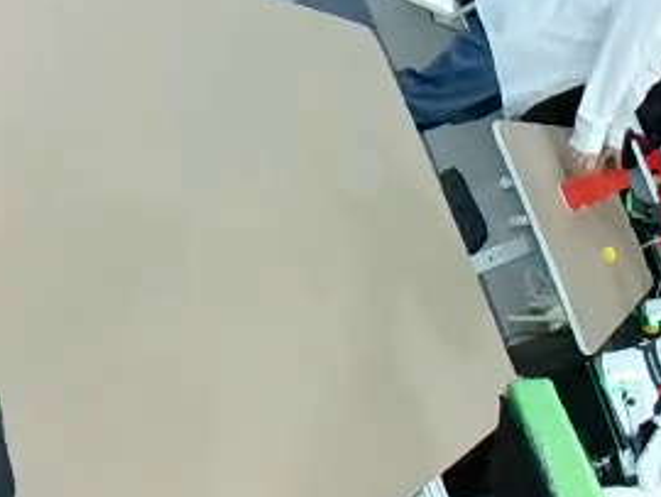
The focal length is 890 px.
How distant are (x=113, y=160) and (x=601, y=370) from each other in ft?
5.299

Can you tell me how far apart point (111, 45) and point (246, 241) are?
8.30 inches

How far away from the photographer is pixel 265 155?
88.4cm

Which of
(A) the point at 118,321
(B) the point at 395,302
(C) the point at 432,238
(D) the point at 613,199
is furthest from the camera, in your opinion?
(D) the point at 613,199

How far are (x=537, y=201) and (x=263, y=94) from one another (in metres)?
1.263

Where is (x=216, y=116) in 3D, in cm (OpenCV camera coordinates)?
(-10.8, -12.6, 83.9)

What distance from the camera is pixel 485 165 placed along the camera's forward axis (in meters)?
2.550

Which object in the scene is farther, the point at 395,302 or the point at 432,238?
the point at 432,238

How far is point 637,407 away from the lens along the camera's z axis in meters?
2.101

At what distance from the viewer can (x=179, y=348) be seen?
66.5cm

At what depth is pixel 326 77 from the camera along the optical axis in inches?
43.04

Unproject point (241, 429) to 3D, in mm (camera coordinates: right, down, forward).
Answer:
(-69, 144, 690)

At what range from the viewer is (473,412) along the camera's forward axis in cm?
106.6

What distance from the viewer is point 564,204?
2.235 meters

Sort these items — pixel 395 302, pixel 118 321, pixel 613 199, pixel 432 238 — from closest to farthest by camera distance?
pixel 118 321 < pixel 395 302 < pixel 432 238 < pixel 613 199

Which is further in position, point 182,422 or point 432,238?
point 432,238

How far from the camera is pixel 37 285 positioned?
1.873 ft

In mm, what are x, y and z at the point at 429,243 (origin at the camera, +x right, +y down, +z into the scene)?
(128, -5, 1146)

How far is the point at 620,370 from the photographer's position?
2.109m

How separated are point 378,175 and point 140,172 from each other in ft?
1.470

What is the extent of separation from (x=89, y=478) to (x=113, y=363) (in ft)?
0.292

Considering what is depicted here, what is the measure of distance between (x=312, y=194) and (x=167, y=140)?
21.9cm

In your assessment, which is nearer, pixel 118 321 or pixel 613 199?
pixel 118 321
